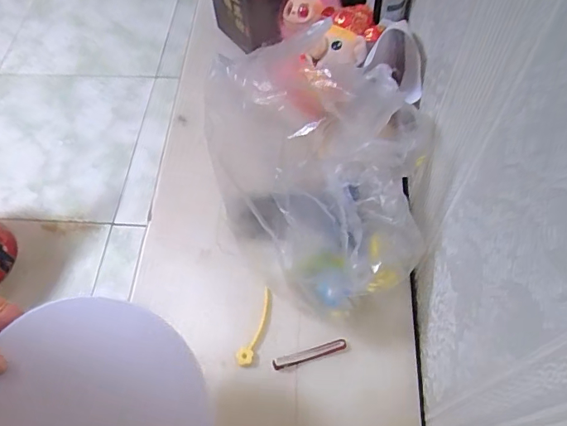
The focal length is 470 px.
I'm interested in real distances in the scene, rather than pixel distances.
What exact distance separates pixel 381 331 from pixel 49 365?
326 millimetres

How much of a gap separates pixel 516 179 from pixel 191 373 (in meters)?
0.281

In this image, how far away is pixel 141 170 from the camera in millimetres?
1264

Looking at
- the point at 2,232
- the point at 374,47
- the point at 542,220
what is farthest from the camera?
the point at 2,232

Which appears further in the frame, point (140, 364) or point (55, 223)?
point (55, 223)

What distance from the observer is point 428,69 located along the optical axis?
0.537m

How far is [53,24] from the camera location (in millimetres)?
1511

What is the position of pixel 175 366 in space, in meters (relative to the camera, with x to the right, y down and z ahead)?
(-0.088, 0.125, 0.385)

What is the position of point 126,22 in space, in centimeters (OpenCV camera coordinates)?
(-50.0, -60.4, 150.2)

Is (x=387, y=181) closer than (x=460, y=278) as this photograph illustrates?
No

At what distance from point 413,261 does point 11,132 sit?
1290 millimetres

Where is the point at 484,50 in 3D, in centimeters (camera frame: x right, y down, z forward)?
(14.9, -12.0, 35.0)

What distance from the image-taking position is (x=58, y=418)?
0.378 m

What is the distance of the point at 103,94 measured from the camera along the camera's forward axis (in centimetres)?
136.0

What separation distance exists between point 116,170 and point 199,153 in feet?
2.235

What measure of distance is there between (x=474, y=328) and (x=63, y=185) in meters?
1.160

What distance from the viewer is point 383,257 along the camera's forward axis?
18.29 inches

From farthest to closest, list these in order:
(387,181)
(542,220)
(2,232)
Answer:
(2,232), (387,181), (542,220)

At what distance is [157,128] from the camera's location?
128.2 centimetres

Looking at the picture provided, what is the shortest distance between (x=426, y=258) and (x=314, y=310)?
132 mm

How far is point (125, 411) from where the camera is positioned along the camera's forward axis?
1.251ft

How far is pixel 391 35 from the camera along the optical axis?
1.801 feet
